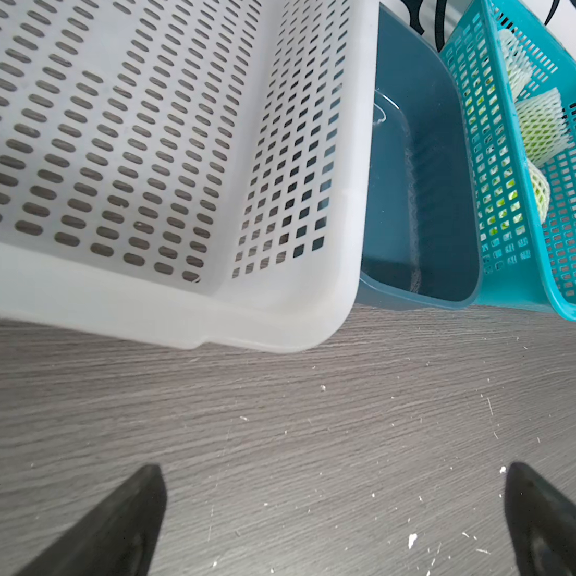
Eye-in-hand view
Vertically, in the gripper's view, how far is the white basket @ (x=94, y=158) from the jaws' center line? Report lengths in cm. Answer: up 5.9
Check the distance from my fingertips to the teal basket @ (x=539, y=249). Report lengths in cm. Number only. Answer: 25.1
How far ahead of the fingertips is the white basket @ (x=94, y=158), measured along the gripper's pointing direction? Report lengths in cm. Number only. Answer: 14.7
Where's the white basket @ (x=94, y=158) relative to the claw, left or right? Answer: left
